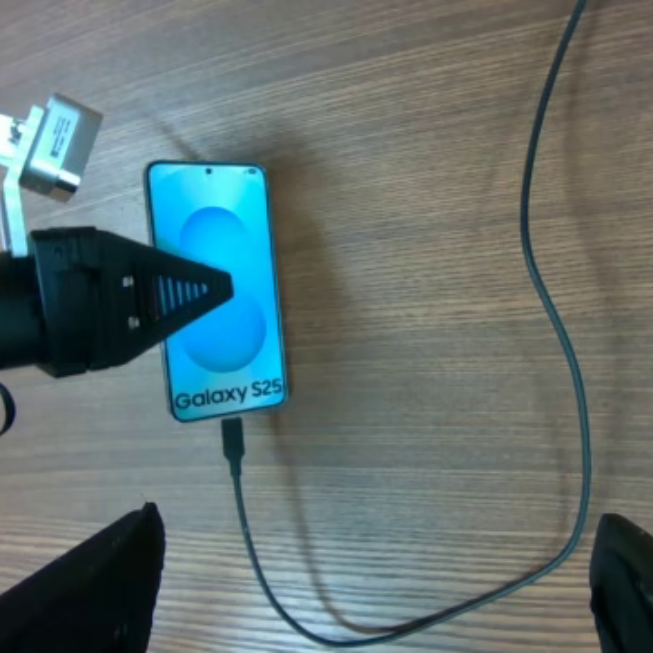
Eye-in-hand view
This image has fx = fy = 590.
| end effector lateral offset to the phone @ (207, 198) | 4 inches to the left |
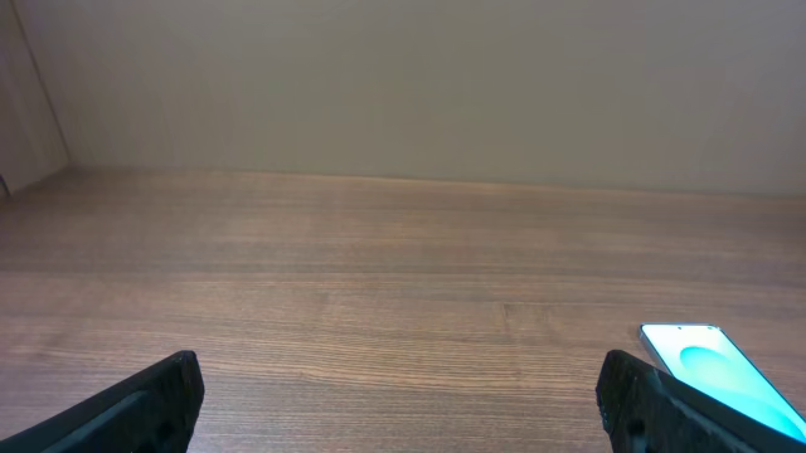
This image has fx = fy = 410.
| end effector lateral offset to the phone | 9 inches to the right |
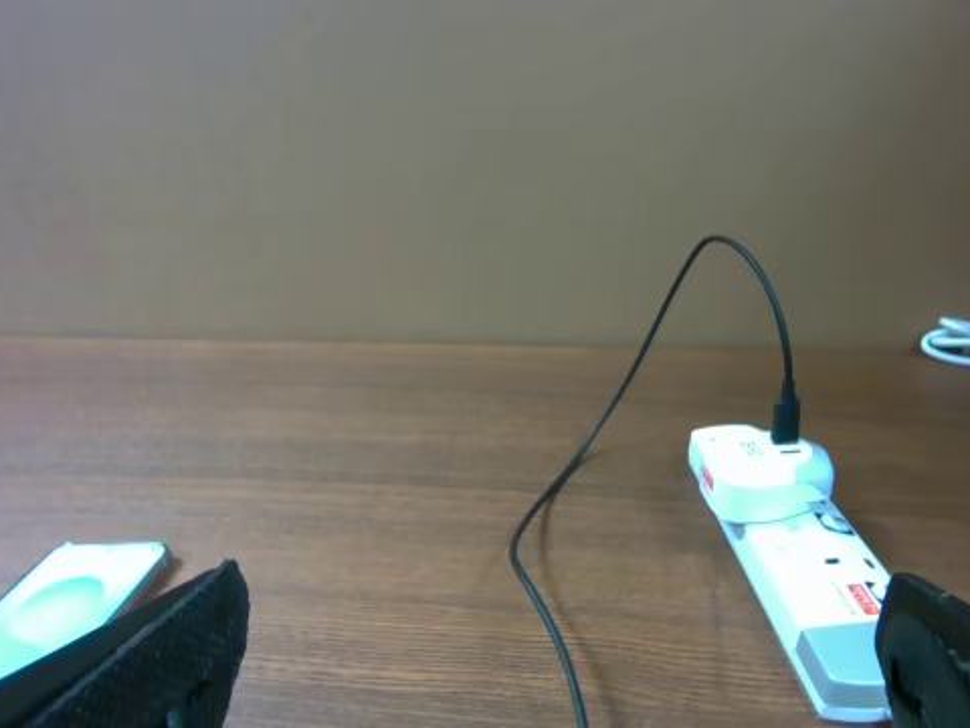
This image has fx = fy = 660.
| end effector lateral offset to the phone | 10 inches to the left |
